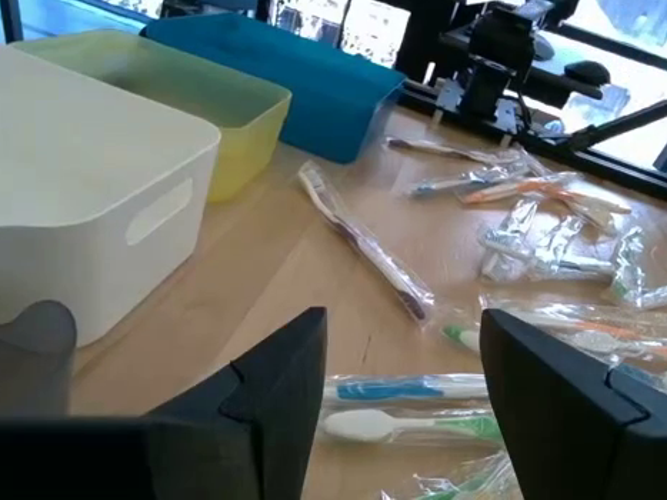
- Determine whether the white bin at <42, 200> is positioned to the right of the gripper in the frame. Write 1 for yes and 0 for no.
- 0
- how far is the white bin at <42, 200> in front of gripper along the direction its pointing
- 8 inches
